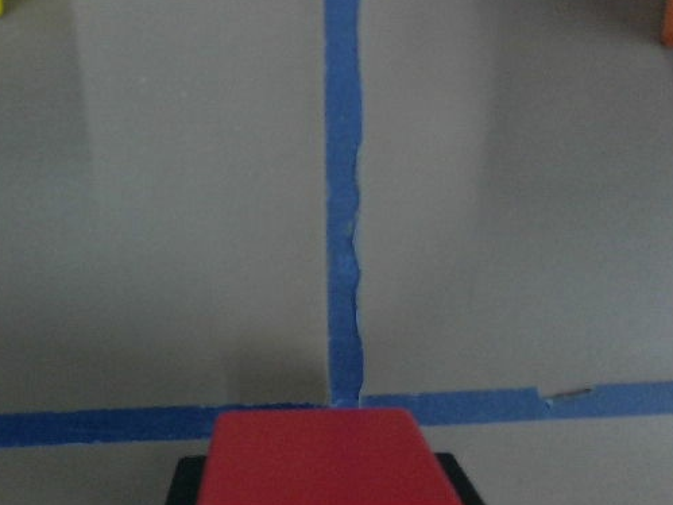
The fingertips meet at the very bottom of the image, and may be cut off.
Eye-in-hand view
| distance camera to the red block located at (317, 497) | 11.6 cm. |
